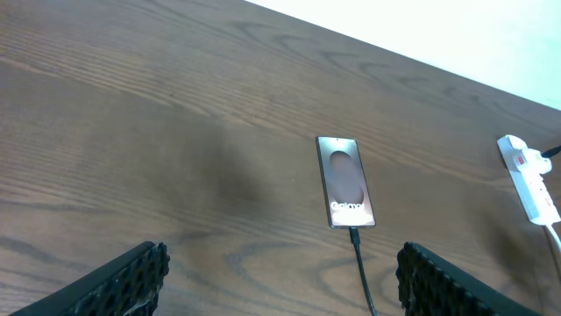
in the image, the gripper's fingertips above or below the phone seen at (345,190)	below
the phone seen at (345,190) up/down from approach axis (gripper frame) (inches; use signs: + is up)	-7.0
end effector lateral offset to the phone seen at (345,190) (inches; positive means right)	+4.0
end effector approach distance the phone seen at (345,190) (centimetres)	32.5
